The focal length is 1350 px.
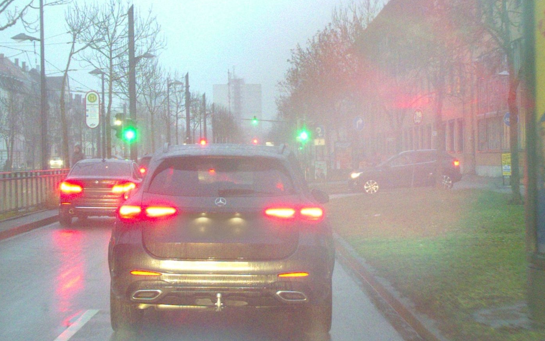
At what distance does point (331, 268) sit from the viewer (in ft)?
33.9

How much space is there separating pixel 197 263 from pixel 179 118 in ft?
3.65

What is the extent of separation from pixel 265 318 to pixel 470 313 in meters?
2.62

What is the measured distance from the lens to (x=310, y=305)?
10278mm

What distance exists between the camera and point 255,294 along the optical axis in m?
10.3

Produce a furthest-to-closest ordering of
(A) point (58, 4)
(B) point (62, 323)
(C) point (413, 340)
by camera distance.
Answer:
(A) point (58, 4) > (C) point (413, 340) > (B) point (62, 323)

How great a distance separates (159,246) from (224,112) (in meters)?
1.14

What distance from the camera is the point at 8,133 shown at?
30.4 metres

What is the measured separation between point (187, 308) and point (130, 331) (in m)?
0.46

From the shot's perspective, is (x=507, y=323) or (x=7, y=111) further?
(x=7, y=111)

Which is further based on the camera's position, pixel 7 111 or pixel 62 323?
pixel 7 111

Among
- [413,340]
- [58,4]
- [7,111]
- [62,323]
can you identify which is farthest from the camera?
[58,4]

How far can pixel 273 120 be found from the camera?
33.8 feet

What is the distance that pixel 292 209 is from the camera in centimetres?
1034

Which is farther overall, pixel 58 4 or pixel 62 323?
pixel 58 4

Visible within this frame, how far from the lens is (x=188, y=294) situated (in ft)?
33.6

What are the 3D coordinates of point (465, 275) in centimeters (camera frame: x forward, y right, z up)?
(1510, 217, -117)

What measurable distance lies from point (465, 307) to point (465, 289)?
1.70 m

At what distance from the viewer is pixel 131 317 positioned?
10.2m

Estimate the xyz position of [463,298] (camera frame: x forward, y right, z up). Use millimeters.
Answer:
(12707, 1810, -1202)

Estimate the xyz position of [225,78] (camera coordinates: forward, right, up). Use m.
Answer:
(10.32, -0.36, 0.70)

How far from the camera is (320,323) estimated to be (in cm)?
1026

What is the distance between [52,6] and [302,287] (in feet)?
76.7
